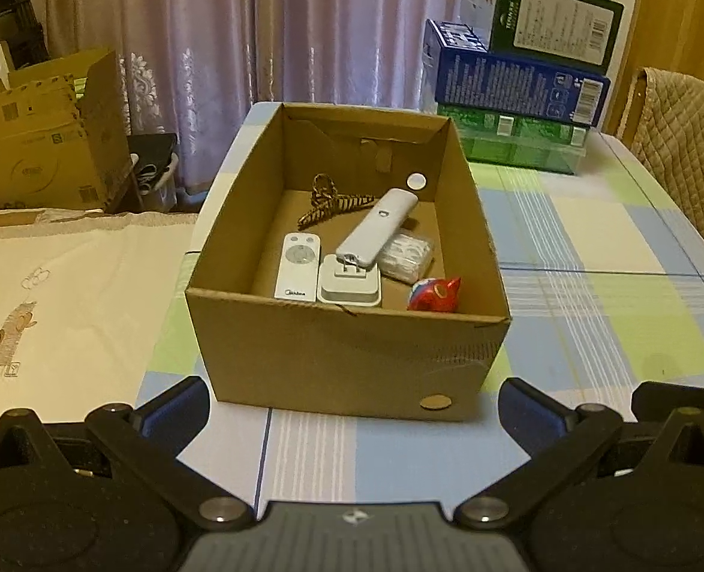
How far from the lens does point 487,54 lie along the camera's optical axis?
1.862ft

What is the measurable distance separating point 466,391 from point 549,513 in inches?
11.14

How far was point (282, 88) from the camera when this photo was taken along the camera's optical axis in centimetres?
155.3

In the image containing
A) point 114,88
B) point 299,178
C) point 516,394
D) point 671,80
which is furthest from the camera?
point 114,88

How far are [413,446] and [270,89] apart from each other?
1496 mm

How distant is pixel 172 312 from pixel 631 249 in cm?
60.8

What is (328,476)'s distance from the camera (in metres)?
0.32

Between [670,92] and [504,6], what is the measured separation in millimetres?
513

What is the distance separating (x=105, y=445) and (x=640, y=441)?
0.363 feet

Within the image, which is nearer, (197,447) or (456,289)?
(197,447)

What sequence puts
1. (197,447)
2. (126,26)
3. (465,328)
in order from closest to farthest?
(465,328)
(197,447)
(126,26)

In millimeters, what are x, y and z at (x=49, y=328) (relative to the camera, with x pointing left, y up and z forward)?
(597, -88, 739)

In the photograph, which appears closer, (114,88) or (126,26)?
(114,88)

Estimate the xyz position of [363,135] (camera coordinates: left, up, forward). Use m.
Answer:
(-0.014, 0.187, 0.537)

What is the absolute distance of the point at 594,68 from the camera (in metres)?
0.56

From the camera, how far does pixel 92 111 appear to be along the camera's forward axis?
95.8 centimetres

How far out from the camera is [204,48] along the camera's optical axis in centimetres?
146.4

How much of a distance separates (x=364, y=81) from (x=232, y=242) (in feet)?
4.64

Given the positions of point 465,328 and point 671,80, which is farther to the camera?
point 671,80

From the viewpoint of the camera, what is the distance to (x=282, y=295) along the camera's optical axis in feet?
1.44

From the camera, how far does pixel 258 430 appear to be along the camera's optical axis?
350 mm

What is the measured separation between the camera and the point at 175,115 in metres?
1.65

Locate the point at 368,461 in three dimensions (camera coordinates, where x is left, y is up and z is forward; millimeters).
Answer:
(-13, -139, 336)
